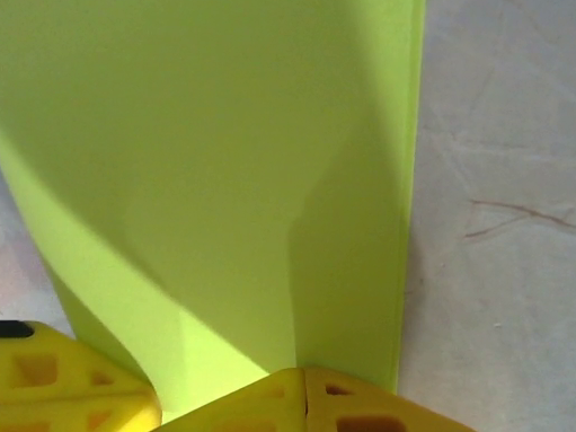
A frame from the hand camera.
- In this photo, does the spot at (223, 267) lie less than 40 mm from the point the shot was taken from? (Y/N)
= N
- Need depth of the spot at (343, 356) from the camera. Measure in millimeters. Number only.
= 80
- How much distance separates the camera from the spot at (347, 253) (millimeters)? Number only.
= 70
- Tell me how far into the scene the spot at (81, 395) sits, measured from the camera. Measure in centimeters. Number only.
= 10.1
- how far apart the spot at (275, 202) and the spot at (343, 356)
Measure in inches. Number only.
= 1.2
